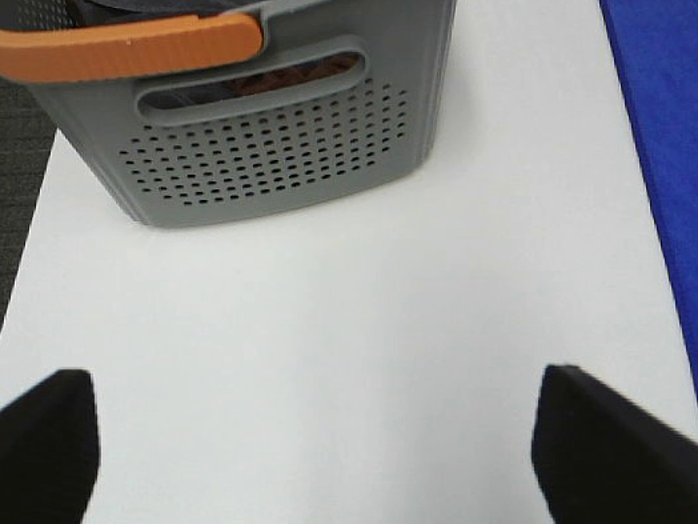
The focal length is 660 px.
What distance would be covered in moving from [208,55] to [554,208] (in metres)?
0.262

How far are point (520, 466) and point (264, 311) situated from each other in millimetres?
179

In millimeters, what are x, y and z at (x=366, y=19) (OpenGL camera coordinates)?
(9, 117, -316)

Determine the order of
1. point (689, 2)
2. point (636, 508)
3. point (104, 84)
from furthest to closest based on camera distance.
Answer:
point (689, 2) → point (104, 84) → point (636, 508)

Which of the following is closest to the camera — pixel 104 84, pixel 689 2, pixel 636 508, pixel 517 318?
pixel 636 508

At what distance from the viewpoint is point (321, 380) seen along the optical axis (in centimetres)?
40.7

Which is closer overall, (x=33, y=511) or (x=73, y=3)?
(x=33, y=511)

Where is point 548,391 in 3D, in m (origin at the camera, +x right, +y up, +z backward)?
(0.035, -0.022, -0.118)

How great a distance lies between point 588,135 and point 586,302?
0.131m

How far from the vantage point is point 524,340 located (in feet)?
1.346

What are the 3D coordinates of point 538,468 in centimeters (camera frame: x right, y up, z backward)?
(3.4, -3.7, -12.3)

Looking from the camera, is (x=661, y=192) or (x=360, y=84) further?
(x=661, y=192)

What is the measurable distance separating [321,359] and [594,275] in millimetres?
181

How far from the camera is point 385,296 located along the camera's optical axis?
16.92 inches

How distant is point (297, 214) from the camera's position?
46.4cm

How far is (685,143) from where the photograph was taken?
46.8 cm

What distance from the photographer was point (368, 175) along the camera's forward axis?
44.8 centimetres

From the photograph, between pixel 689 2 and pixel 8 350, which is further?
pixel 689 2

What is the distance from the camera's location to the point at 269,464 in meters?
0.385

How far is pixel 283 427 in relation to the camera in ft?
1.294

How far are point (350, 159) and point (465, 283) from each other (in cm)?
10.9

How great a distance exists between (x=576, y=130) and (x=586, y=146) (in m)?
0.016

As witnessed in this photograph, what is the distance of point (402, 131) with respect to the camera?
1.364ft
